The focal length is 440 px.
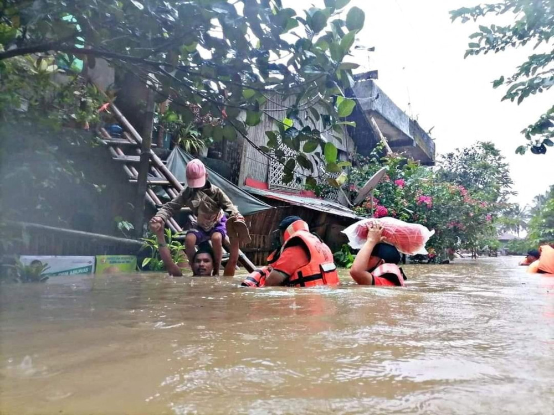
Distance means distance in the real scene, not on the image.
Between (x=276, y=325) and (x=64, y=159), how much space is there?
392 centimetres

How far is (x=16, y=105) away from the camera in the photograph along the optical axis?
3963 millimetres

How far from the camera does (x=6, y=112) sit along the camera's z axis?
3.90m

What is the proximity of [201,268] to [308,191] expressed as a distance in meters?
7.71

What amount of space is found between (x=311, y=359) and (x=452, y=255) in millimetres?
13787

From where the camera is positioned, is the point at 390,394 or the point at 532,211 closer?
the point at 390,394

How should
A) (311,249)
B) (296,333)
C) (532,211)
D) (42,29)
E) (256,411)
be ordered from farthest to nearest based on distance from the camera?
(532,211) > (311,249) > (42,29) > (296,333) > (256,411)

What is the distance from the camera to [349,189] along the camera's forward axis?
12680mm

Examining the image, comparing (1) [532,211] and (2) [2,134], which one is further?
(1) [532,211]

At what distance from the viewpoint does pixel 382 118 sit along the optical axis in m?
12.7

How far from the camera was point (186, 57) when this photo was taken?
2.92 metres

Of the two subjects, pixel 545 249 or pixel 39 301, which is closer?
pixel 39 301

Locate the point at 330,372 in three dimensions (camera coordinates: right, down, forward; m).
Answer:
(0.15, 0.45, 1.19)

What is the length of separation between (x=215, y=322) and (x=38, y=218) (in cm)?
374

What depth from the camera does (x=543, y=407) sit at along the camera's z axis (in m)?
0.95

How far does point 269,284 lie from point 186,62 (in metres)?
1.81

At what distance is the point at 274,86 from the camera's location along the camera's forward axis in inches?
110

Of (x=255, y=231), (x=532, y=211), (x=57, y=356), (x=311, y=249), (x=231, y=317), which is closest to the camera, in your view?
(x=57, y=356)

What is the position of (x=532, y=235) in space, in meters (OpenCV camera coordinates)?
(9.48, 1.04, 16.14)

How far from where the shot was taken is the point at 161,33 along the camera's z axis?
8.32 ft

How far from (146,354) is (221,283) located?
2590 millimetres

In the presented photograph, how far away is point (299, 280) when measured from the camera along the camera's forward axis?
3559mm

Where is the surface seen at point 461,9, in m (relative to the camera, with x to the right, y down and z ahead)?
(1.60, -1.72, 3.79)
